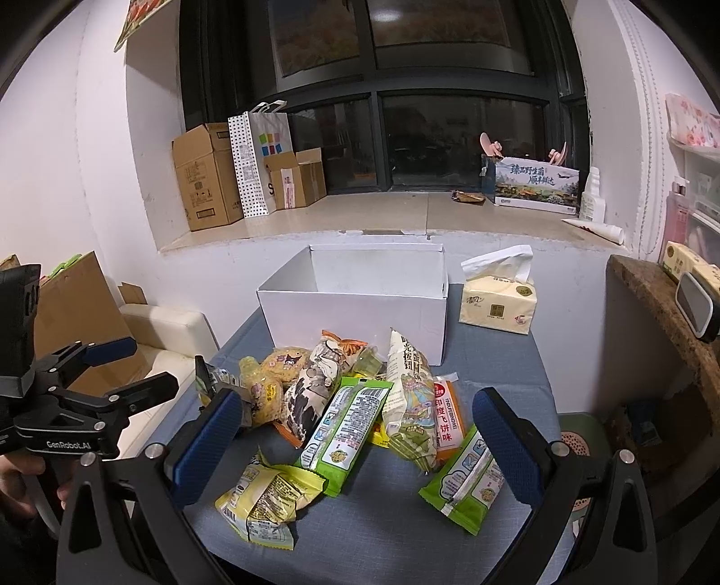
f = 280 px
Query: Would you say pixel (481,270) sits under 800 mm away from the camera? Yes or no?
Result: Yes.
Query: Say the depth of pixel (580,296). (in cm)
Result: ~51.3 cm.
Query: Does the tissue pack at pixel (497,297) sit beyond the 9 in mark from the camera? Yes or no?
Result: Yes.
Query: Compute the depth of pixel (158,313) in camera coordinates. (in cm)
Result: ~89.8 cm.
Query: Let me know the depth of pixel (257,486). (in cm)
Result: ~22.1 cm.
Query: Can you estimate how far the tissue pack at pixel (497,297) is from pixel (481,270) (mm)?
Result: ~54 mm.
